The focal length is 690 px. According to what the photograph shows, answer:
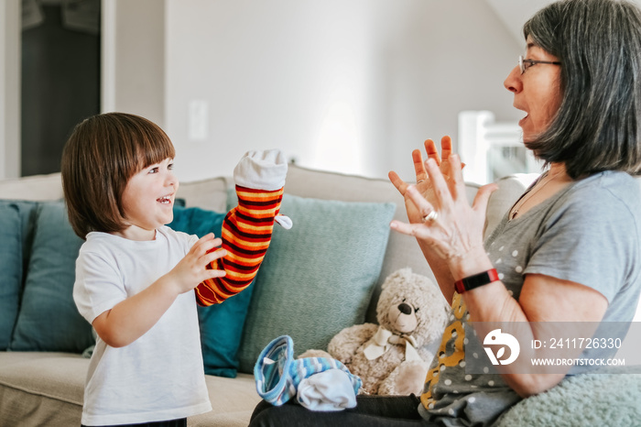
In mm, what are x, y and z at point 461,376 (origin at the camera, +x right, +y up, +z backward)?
(236, -273, -1167)

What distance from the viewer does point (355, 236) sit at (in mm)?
1905

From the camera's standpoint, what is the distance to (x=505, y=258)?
44.8 inches

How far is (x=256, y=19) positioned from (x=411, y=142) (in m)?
1.18

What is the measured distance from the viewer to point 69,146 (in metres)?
1.28

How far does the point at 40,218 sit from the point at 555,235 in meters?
1.82

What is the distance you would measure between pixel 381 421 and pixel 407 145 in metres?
3.08

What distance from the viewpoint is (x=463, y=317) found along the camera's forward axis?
1199mm

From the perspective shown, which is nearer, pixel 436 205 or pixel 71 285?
pixel 436 205

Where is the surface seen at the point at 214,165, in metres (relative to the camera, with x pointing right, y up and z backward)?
(-0.52, 0.24, -3.43)

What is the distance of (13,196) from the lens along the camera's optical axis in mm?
2574

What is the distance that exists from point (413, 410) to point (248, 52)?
2583 millimetres

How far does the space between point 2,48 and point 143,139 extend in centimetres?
276

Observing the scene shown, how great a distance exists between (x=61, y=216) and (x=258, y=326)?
0.82 meters

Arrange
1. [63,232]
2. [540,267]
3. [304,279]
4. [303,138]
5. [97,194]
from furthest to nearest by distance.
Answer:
[303,138] → [63,232] → [304,279] → [97,194] → [540,267]

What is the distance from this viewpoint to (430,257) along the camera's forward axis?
1.33 m

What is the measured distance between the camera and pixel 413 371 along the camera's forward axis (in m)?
1.60

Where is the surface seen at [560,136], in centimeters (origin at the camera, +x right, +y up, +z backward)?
(39, 12, -111)

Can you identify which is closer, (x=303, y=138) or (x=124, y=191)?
(x=124, y=191)

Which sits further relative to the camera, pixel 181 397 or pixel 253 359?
pixel 253 359

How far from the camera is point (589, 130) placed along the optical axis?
110 cm

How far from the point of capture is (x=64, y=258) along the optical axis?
2256 mm

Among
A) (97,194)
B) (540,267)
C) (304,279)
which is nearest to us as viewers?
(540,267)
